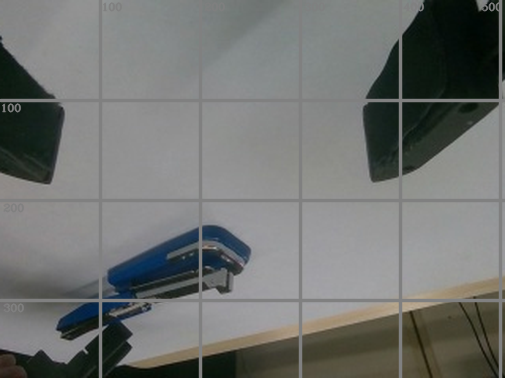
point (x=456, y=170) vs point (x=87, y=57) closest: point (x=87, y=57)
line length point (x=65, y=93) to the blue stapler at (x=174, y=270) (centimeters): 16.1
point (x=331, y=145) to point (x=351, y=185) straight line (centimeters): 4.0
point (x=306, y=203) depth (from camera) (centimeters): 24.4
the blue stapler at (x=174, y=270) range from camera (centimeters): 28.2
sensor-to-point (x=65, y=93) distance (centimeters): 17.5
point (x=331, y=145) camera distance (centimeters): 20.3
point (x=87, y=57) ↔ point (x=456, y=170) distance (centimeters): 22.4
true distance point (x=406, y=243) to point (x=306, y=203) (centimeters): 10.3
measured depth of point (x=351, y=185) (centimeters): 23.0
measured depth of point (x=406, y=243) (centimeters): 28.4
